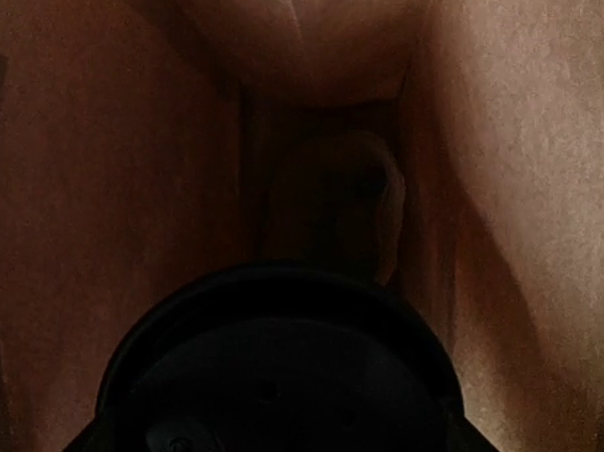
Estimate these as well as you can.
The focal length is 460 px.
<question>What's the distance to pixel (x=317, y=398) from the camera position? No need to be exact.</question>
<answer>3 inches from the camera.</answer>
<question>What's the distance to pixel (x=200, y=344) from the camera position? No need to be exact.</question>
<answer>3 inches from the camera.</answer>
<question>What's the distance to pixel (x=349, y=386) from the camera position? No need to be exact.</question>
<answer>3 inches from the camera.</answer>
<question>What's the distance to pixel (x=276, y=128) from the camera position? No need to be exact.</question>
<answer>11 inches from the camera.</answer>
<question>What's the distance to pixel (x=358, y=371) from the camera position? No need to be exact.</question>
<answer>3 inches from the camera.</answer>
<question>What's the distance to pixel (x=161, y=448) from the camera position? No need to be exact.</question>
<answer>3 inches from the camera.</answer>
